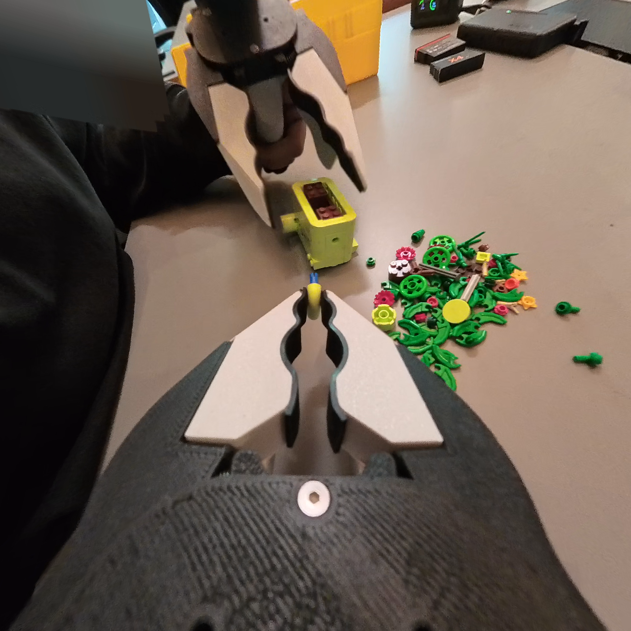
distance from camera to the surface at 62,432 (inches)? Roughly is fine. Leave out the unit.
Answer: 7
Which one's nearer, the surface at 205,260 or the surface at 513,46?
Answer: surface at 205,260
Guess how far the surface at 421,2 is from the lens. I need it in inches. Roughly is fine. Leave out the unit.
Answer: 17
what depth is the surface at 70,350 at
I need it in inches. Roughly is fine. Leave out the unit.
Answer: 7
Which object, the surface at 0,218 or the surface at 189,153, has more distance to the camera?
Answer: surface at 189,153
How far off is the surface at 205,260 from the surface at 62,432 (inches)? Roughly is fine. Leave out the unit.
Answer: 7
